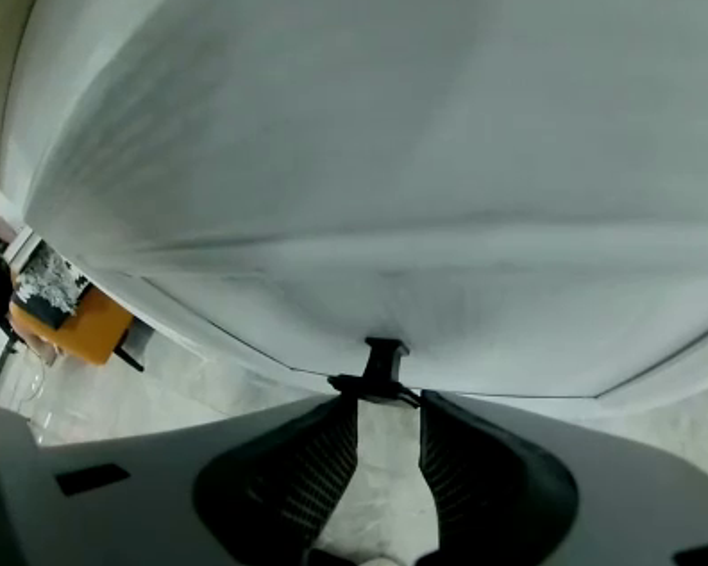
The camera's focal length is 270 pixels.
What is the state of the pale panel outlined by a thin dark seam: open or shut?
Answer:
It appears shut.
How much distance lies between the spot at pixel column 385, row 438 and the small black handle located at column 379, row 368, point to point in cm? Roughly is fine. Leave out the unit.
Answer:
54
So which is further, the spot at pixel column 392, row 486 or the small black handle located at column 379, row 368?
Answer:
spot at pixel column 392, row 486
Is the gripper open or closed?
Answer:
The gripper is partly open, with a gap visible between its two jaws.
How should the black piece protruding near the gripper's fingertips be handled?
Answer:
It should be grasped squarely between both fingertips and pulled gently and steadily.
Say whether the spot at pixel column 431, row 234 is located less than 3.9 cm from the camera that shot this. Answer yes or no.
Answer:
no
